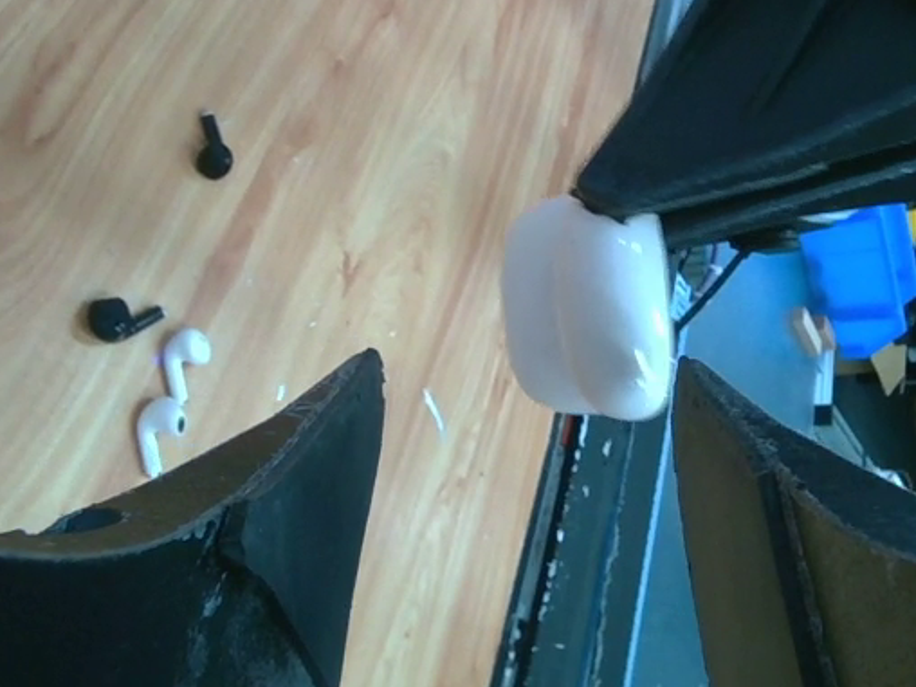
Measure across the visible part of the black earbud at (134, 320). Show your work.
True size ≈ 2.7 cm
Edge pixels: (87, 320), (161, 320)
Size in pixels = 161 − 87 = 74 px
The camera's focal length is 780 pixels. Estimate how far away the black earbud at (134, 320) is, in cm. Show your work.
Distance = focal length × true size ÷ size in pixels = 780 × 2.7 ÷ 74 = 28.5 cm
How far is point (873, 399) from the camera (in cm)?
417.0
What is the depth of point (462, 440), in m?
0.469
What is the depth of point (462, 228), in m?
0.491
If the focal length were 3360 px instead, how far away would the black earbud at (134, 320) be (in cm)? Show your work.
Distance = focal length × true size ÷ size in pixels = 3360 × 2.7 ÷ 74 = 122.6 cm
